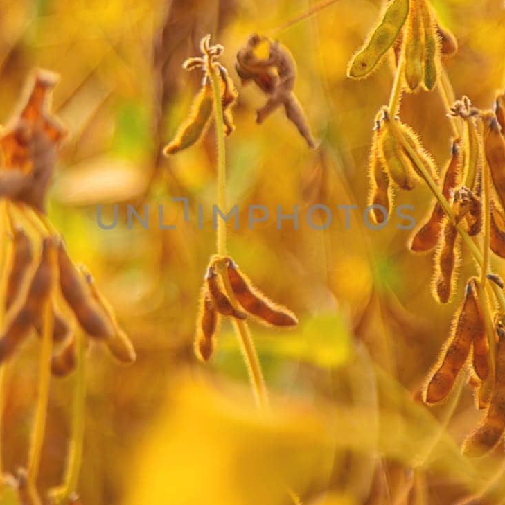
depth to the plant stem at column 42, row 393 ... 55 cm
